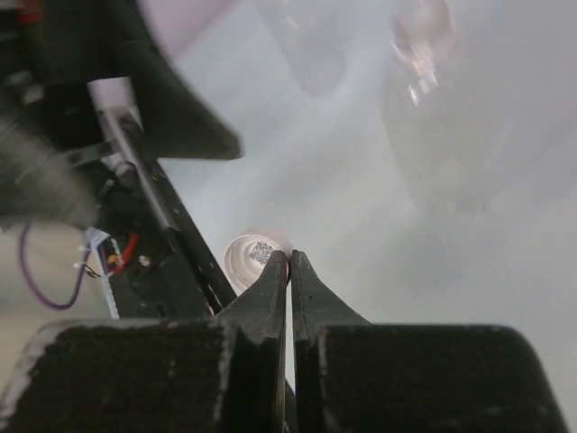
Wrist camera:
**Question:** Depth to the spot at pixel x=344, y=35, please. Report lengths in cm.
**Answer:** About 49.8 cm

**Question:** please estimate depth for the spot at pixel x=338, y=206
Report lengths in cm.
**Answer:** About 39.1 cm

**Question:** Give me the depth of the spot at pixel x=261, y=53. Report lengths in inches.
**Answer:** About 22.1 in

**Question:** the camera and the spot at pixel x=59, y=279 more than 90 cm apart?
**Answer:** Nope

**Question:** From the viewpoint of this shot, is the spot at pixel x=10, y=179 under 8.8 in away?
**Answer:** Yep

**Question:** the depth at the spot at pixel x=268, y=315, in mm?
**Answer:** About 82 mm

